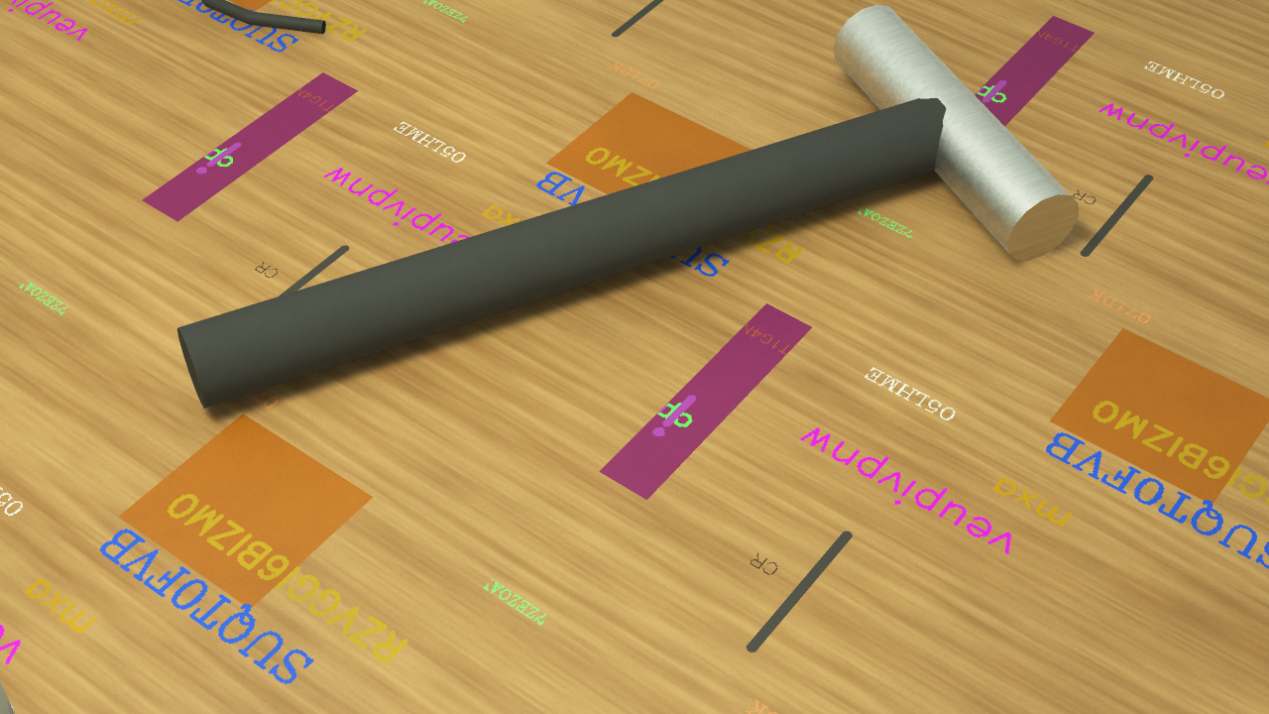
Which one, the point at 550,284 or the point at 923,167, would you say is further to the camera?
the point at 923,167

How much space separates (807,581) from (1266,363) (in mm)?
168

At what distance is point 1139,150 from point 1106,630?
0.670ft

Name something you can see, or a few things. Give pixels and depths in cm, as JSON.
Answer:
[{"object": "hammer", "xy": [658, 222], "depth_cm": 55.8}]

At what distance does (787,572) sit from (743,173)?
0.140 metres

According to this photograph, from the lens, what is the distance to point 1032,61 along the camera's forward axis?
0.651 meters

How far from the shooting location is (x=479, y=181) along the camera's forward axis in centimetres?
60.2

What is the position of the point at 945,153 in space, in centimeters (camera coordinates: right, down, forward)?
(10.2, -6.7, 58.7)

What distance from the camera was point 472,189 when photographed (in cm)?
60.0

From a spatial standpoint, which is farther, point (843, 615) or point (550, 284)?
point (550, 284)

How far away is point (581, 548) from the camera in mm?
498

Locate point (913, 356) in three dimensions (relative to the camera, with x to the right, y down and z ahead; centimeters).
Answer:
(8.5, 0.0, 54.9)

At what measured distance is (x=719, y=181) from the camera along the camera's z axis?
0.566 meters

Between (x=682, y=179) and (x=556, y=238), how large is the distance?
0.154 ft

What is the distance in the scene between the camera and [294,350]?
52.2 cm

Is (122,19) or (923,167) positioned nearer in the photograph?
(923,167)

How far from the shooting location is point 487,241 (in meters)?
0.545

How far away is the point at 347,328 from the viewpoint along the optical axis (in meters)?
0.527
